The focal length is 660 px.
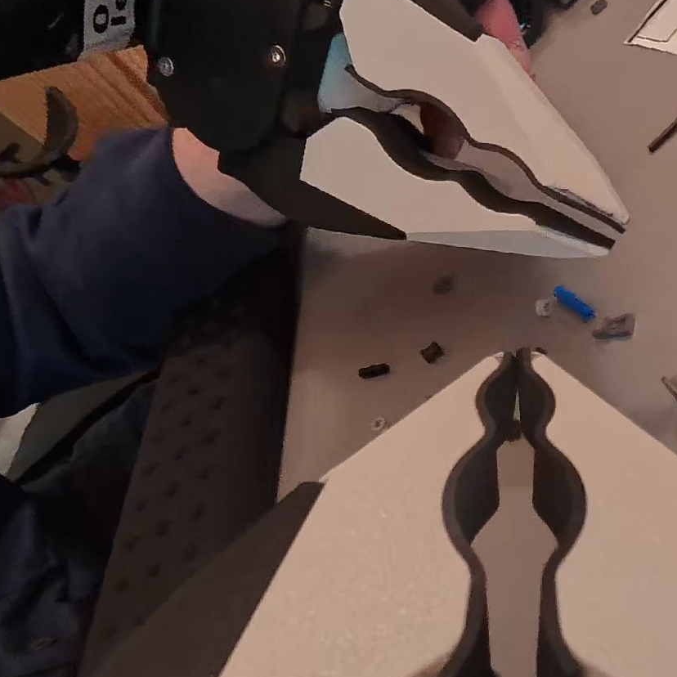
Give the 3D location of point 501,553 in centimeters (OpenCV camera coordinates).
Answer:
(5.8, 7.6, 22.1)

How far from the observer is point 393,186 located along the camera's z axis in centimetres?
21.6

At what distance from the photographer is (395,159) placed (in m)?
0.216

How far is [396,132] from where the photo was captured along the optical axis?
0.223 meters

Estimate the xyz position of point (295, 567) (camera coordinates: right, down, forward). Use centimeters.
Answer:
(-0.5, 2.8, 8.2)

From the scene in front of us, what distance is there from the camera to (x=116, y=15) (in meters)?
0.226

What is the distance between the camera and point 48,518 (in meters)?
0.499

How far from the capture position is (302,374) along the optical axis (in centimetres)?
37.7

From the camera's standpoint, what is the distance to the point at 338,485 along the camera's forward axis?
95mm

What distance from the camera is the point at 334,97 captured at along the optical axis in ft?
0.784

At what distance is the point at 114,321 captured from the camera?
0.464 metres
